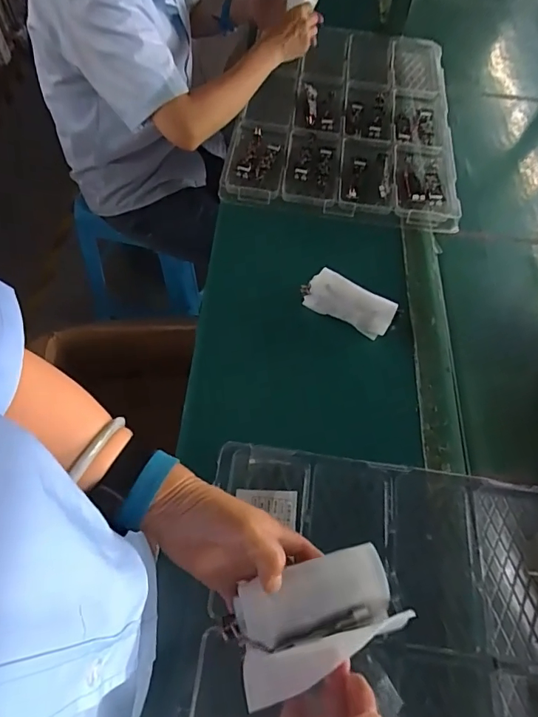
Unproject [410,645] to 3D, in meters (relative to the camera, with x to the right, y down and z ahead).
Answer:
(0.141, 0.285, 0.453)

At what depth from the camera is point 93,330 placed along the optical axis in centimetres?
109.4

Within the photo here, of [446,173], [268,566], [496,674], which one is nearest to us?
[268,566]

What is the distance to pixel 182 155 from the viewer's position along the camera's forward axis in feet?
3.26

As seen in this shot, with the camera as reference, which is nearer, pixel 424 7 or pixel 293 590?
pixel 293 590

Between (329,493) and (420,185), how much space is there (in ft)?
1.88

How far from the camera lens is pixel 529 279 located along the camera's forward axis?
74.3 centimetres

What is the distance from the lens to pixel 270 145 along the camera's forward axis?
0.82 m

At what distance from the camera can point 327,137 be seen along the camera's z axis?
2.750 ft

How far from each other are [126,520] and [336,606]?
0.17m

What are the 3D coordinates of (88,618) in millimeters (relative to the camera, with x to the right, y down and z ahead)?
(-86, 123, 215)

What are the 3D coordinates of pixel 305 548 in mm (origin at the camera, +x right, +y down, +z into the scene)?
(30, 156, 376)

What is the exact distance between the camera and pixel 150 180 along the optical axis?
0.96 meters

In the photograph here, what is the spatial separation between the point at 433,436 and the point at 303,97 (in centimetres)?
72.4

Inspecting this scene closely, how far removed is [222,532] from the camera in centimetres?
33.0

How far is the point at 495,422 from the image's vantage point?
0.68 meters

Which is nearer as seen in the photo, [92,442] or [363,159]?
[92,442]

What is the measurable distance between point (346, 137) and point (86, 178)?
543 mm

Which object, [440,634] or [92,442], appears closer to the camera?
[92,442]

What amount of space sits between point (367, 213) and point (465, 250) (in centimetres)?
17.5

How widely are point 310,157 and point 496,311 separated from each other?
417mm

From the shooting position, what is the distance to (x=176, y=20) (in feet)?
2.78

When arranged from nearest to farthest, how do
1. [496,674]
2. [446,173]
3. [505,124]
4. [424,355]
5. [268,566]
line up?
[268,566] → [496,674] → [424,355] → [446,173] → [505,124]
